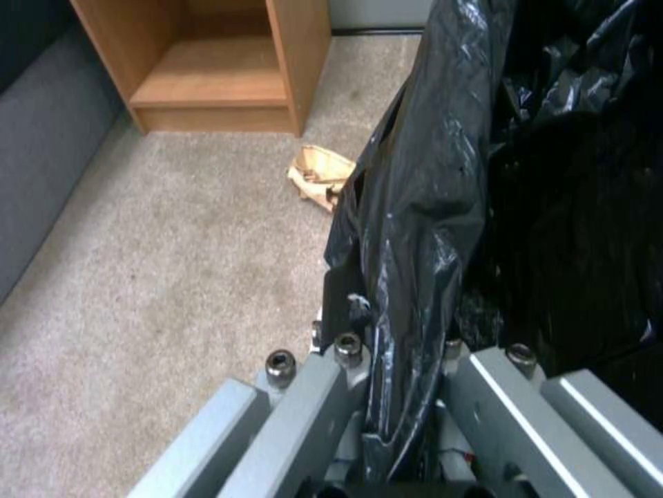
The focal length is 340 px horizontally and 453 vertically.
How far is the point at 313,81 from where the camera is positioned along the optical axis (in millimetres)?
748

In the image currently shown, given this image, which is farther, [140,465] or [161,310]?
[161,310]

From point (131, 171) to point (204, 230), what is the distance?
252 millimetres

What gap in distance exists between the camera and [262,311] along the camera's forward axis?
508 millimetres

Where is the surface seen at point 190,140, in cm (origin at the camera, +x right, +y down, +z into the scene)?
(-30.9, -19.3, 73.7)

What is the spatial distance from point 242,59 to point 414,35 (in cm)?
41.1

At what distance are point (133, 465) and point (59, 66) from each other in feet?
1.987

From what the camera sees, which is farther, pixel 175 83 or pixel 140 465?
pixel 175 83

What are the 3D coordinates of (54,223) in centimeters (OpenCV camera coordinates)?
(-55.6, -5.4, 66.9)

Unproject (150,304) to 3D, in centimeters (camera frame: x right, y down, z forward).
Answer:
(-29.4, 5.7, 54.6)

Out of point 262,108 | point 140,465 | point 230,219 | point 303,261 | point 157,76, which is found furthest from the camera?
point 157,76

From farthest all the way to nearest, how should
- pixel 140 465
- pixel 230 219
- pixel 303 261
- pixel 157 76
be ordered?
pixel 157 76 → pixel 230 219 → pixel 303 261 → pixel 140 465

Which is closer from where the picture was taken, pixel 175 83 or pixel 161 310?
pixel 161 310

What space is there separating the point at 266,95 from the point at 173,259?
0.291m

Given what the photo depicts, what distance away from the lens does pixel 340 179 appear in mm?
532

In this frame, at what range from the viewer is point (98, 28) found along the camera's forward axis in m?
0.649

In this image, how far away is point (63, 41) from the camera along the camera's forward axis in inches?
26.18

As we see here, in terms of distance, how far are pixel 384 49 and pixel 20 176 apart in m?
0.760

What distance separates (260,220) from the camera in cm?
59.3

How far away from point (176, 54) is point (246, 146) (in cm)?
27.9

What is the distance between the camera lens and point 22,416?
48.6 centimetres

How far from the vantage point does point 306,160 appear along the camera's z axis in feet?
1.954

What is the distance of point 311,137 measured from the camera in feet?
2.235
